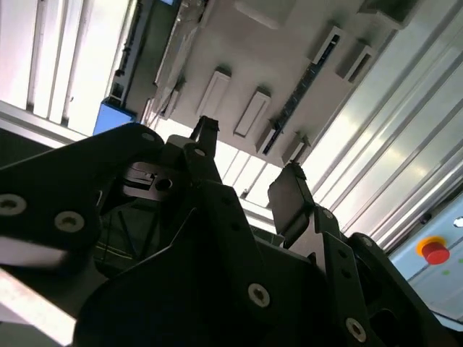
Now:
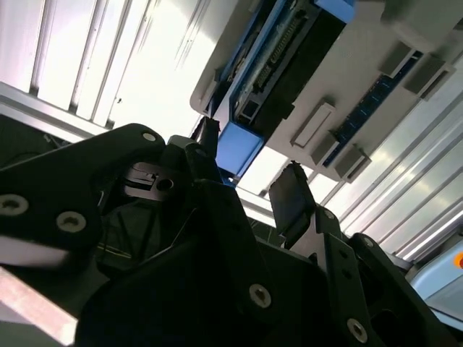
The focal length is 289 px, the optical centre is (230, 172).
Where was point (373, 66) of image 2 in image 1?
[302, 53]
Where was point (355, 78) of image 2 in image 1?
[286, 66]
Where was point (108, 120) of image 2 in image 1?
[64, 117]
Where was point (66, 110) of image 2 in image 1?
[24, 109]
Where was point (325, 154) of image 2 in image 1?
[264, 142]
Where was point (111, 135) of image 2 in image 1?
on the gripper
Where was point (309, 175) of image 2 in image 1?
[259, 165]
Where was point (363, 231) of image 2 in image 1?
hidden
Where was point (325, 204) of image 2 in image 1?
hidden
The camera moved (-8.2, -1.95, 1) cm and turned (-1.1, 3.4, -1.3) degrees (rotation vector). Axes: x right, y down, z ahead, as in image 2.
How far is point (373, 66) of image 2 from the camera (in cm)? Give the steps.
Same point in image 1: (302, 53)
Lens distortion: small
With the camera's turn undone = (302, 53) rotated by (1.1, -3.4, 1.3) degrees = (287, 50)
Shift in x = 287 - 373 = -86 px
Pixels from centre = 287 - 230 = 57 px
Depth = (focal length * move right - pixels from centre * move ahead) / shift = (289 * (-8.2) - 57 * 1) / (-86) = (-2369.8 - 57) / (-86) = -2426.8 / (-86) = 28.2 cm
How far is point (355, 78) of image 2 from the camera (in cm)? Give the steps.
Same point in image 1: (286, 66)
Lens distortion: small
With the camera's turn undone = (286, 66) rotated by (1.1, -3.4, 1.3) degrees = (271, 62)
Shift in x = 271 - 355 = -84 px
Pixels from centre = 271 - 230 = 41 px
Depth = (focal length * move right - pixels from centre * move ahead) / shift = (289 * (-8.2) - 41 * 1) / (-84) = (-2369.8 - 41) / (-84) = -2410.8 / (-84) = 28.7 cm
